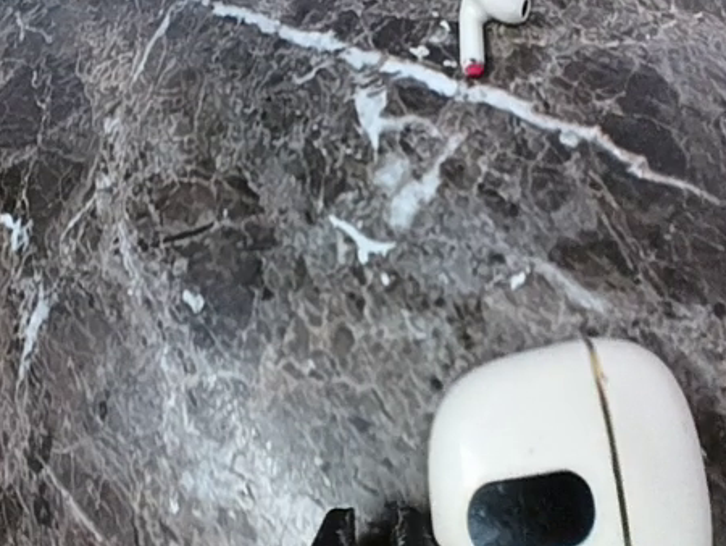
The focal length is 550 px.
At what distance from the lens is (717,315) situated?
0.093m

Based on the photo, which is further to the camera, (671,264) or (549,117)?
(549,117)

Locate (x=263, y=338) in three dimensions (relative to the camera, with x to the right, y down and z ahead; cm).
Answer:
(-2.3, 1.5, 12.5)

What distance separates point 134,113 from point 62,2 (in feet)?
0.454

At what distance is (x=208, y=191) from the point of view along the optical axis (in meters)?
0.148

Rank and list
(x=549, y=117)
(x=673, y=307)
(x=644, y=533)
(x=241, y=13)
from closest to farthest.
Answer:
1. (x=644, y=533)
2. (x=673, y=307)
3. (x=549, y=117)
4. (x=241, y=13)

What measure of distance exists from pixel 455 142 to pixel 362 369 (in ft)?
0.186

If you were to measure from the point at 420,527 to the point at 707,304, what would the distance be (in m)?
0.069

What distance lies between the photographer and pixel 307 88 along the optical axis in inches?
5.90

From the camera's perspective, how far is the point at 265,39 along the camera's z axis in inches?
6.47

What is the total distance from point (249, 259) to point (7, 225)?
0.117m

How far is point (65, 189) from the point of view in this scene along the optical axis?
17.3cm

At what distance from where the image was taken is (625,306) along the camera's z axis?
0.331 ft

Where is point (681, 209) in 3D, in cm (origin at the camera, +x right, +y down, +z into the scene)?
(6.7, -1.3, 10.3)

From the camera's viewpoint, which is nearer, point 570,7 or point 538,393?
point 538,393

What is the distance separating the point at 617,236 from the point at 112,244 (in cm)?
13.7

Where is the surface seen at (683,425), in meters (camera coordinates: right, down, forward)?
(0.050, 0.024, 0.074)

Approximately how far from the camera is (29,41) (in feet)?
0.776

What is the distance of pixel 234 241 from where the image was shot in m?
0.138

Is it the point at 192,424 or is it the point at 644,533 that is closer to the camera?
the point at 644,533

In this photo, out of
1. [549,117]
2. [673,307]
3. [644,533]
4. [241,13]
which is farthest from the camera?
[241,13]

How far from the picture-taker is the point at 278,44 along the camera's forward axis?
16.2 cm

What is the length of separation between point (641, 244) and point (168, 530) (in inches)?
4.84
